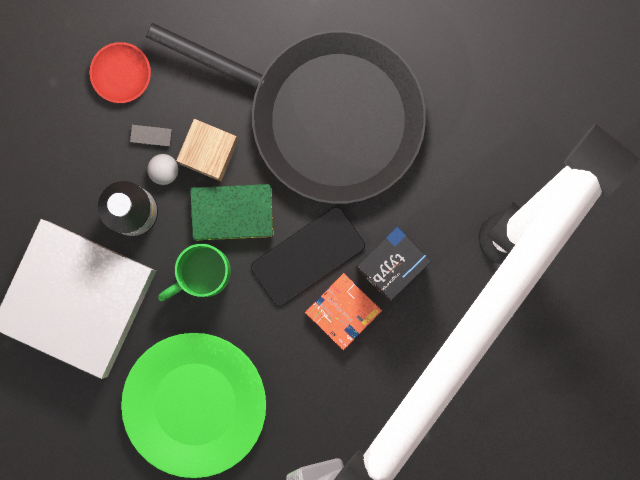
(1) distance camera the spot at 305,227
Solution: 2.40 m.
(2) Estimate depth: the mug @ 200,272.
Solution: 2.40 m.
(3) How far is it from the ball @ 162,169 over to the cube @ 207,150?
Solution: 0.07 m.
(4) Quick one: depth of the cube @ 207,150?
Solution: 2.35 m.
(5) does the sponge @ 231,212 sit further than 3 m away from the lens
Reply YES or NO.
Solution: NO.
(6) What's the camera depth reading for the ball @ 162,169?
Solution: 2.37 m.
